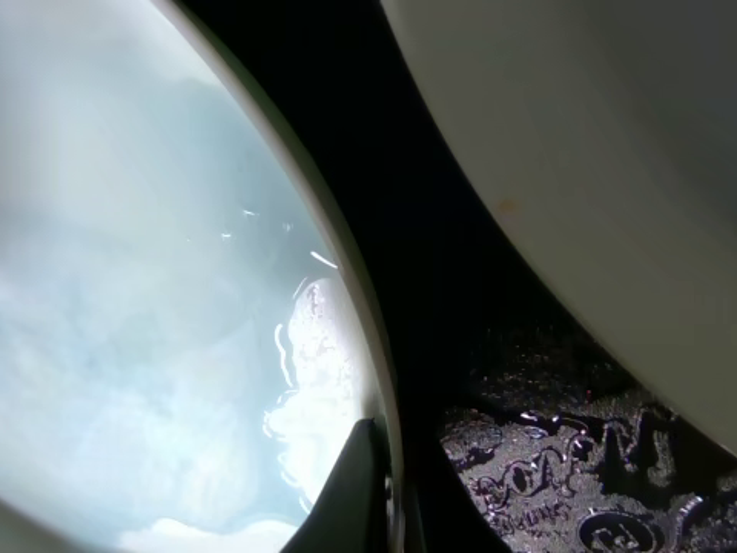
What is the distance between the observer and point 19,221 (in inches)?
4.30

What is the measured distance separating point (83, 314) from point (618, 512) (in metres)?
0.118

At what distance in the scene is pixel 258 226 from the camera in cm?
8.7

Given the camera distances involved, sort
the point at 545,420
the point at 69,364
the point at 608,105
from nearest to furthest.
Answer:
1. the point at 608,105
2. the point at 545,420
3. the point at 69,364

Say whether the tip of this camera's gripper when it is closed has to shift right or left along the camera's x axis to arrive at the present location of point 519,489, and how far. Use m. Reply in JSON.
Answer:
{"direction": "right", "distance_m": 0.027}

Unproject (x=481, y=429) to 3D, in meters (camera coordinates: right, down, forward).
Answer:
(0.021, 0.028, 0.092)

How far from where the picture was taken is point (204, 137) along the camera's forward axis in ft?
0.272

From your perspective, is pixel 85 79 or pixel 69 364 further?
pixel 69 364

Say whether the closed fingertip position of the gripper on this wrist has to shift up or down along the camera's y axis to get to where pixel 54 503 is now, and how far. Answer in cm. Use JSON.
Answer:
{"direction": "down", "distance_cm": 3.2}

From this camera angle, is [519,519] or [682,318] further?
[519,519]

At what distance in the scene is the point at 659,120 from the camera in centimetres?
6.5

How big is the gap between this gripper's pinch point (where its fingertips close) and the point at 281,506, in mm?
34

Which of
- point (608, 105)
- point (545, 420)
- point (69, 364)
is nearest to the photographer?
point (608, 105)

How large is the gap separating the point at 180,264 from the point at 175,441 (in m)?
0.050

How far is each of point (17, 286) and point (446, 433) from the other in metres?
0.104

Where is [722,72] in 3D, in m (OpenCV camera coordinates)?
(0.044, -0.025, 0.060)

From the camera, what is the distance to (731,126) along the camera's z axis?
6.3 cm

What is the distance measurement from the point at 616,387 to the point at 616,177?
0.035 meters

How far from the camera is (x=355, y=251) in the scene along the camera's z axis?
87 mm

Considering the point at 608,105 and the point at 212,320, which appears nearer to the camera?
the point at 608,105

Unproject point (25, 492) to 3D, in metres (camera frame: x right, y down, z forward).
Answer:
(-0.102, 0.064, 0.149)

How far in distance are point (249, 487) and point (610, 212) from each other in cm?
9.7

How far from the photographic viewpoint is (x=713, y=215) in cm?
6.7

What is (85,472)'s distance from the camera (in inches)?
5.49

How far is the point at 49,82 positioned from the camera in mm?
90

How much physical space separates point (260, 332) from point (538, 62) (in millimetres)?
67

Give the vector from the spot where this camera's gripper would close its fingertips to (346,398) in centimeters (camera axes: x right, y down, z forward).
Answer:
(-0.6, -1.1, 0.2)
